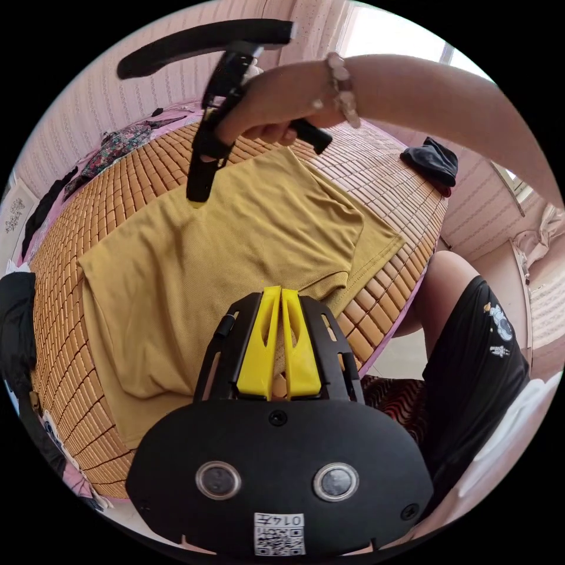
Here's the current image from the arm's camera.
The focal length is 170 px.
Q1. How far is the spot at (350, 178) from where the picture was taken?
A1. about 30.1 centimetres

Q2. How far is the spot at (180, 331) from where the picture was taken?
A2. about 15.5 centimetres

Q3. How far is the spot at (202, 352) from where the picture was taken?
A3. about 15.0 centimetres

